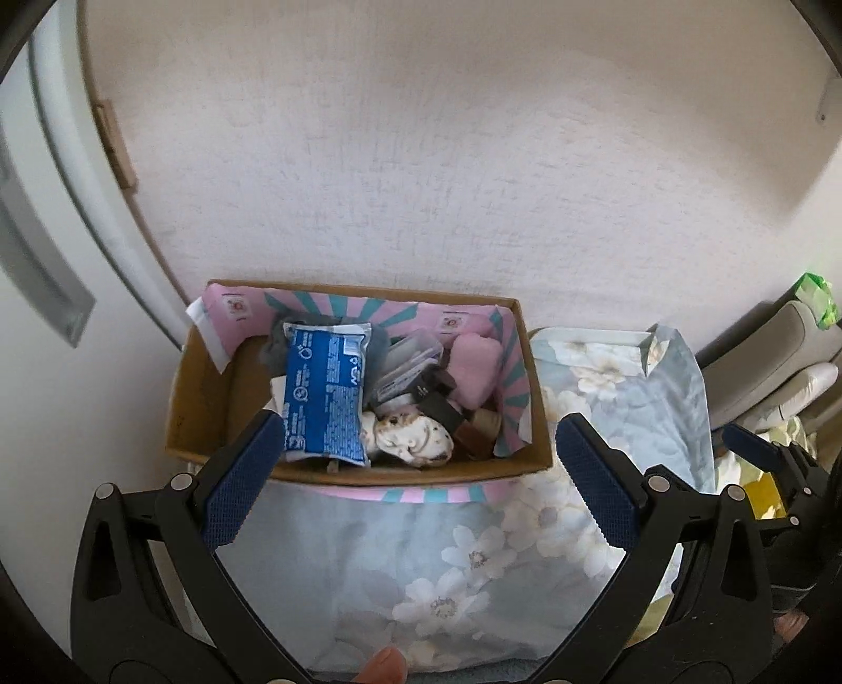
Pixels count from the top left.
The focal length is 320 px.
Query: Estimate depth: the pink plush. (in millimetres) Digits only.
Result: 330
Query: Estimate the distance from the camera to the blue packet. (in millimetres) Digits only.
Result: 250
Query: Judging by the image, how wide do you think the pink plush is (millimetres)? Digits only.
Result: 54
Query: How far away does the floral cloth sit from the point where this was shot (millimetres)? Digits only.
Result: 268
